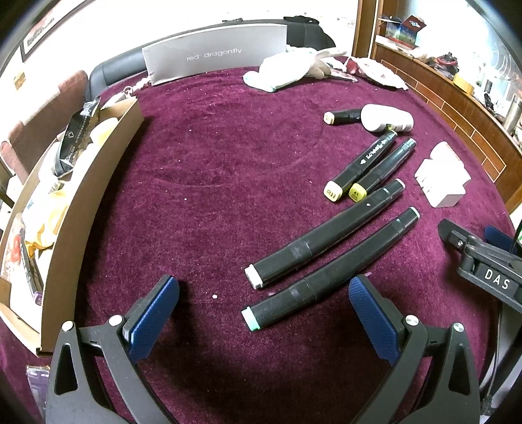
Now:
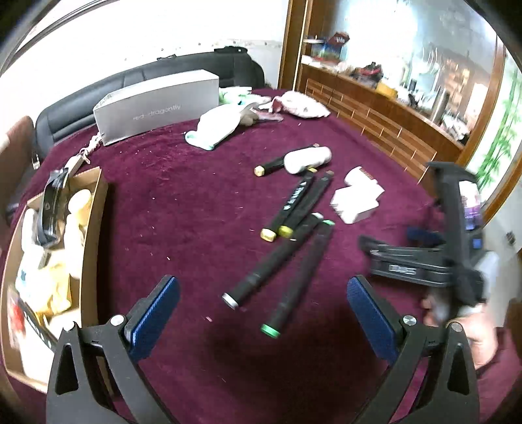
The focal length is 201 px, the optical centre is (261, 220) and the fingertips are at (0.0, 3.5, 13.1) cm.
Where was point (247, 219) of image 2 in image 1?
[306, 167]
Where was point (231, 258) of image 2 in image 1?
[272, 213]
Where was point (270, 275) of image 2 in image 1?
[327, 250]
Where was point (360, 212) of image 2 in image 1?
[449, 194]
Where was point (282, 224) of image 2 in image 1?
[355, 182]
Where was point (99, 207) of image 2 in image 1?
[125, 136]
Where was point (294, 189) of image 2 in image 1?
[372, 145]
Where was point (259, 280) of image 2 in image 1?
[308, 253]
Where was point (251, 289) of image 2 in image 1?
[292, 264]
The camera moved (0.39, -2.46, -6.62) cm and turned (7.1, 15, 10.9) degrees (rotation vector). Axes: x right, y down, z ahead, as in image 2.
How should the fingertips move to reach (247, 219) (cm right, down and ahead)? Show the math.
Same point in image 1: (306, 167)
Lens distortion: small
With the camera's turn undone = (306, 167) rotated by (-7.1, -15, -10.9) degrees = (244, 191)
Disparity in y = 191 − 219 = -28 px
Pixels from centre = 191 − 220 = -29 px
Depth = (focal length × move down − pixels from centre × move ahead) ÷ disparity = (201 × (-2.46) − (-29) × (-6.62)) ÷ (-28) = (-494.46 − 191.98) ÷ (-28) = -686.44 ÷ (-28) = 24.5 cm
Right of the camera = (x − centre x) × depth ÷ focal length = (247 − 261) × 24.5 ÷ 201 = -1.7 cm
Down from the camera = (y − centre y) × depth ÷ focal length = (219 − 220) × 24.5 ÷ 201 = -0.1 cm
Offset = (right, down, depth) − fingertips = (-1.7, -0.1, 24.5) − (0.0, 3.5, 13.1) = (-1.7, -3.6, 11.4) cm
Between the fingers? no
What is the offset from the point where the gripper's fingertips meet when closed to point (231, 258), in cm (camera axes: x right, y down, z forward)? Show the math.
Same point in image 1: (272, 213)
Lens distortion: small
With the camera's turn undone = (272, 213) rotated by (-7.1, -15, -10.9) degrees = (220, 241)
Disparity in y = 241 − 258 = -17 px
Pixels from centre = 241 − 220 = 21 px
Depth = (focal length × move down − pixels from centre × move ahead) ÷ disparity = (201 × (-2.46) − 21 × (-6.62)) ÷ (-17) = (-494.46 − (-139.02)) ÷ (-17) = -355.44 ÷ (-17) = 20.9 cm
Right of the camera ≈ -3.3 cm
Down from the camera ≈ 4.0 cm
Offset = (right, down, depth) − fingertips = (-3.3, 4.0, 20.9) − (0.0, 3.5, 13.1) = (-3.3, 0.5, 7.8) cm
Between the fingers? no
